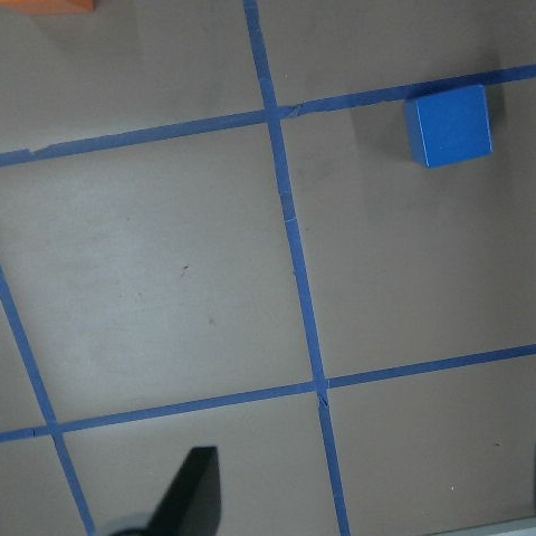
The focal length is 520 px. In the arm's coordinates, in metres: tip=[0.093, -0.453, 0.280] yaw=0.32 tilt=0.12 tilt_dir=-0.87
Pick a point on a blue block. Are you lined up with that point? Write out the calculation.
Blue block: pixel (448, 123)
Going straight down, the gripper lands at: (333, 260)
Error right in the picture: about 0.082 m
Error up in the picture: about 0.108 m
Picture right, in the arm's axes = (cos(yaw), sin(yaw)) = (cos(0.32), sin(0.32)) = (0.949, 0.315)
Picture up, in the arm's axes = (-sin(yaw), cos(yaw)) = (-0.315, 0.949)
Move = error right * picture right + error up * picture up = 0.082 * (0.949, 0.315) + 0.108 * (-0.315, 0.949) = (0.044, 0.128) m
Target = tip + move = (0.093, -0.453) + (0.044, 0.128) = (0.137, -0.325) m
Distance to move = sqrt(0.044^2 + 0.128^2) = 0.135 m
Lined up (within 0.02 m)? 0.135 >= 0.02, so no
